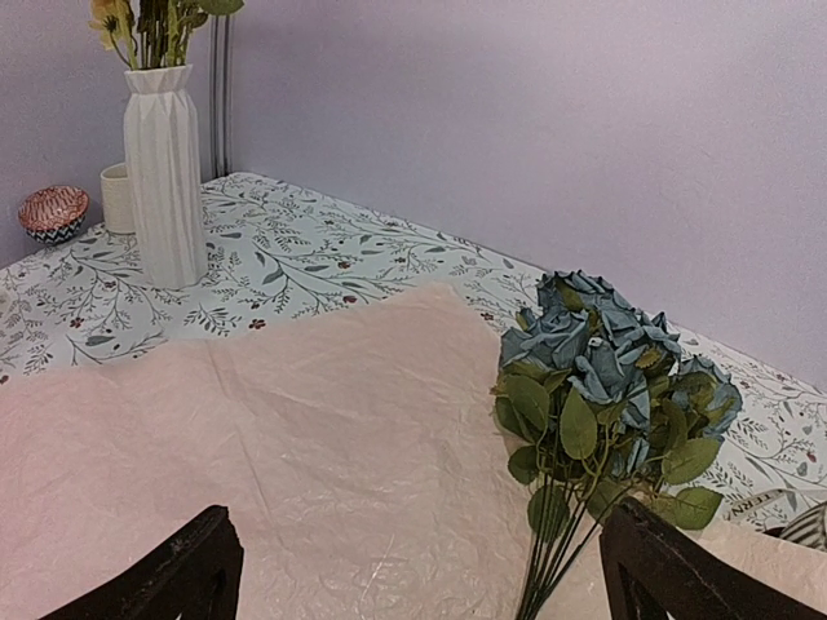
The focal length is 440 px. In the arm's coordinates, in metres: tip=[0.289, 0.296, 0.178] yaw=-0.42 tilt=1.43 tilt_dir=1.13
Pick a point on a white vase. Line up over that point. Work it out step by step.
White vase: pixel (162, 116)
Going straight down, the gripper lands: below the picture
Error right in the picture ≈ -0.240 m
Error up in the picture ≈ 0.337 m
Picture right, in the arm's axes = (cos(yaw), sin(yaw)) = (cos(-0.42), sin(-0.42)) = (0.913, -0.408)
Picture up, in the arm's axes = (-sin(yaw), cos(yaw)) = (0.408, 0.913)
Move = error right × picture right + error up × picture up = -0.240 × (0.913, -0.408) + 0.337 × (0.408, 0.913) = (-0.082, 0.406) m
Goal = tip + move = (0.289, 0.296) + (-0.082, 0.406) = (0.207, 0.702) m
Distance to move = √((-0.082)² + 0.406²) = 0.414 m
Lined up before moving (within 0.02 m)? 0.414 ≥ 0.02, so no
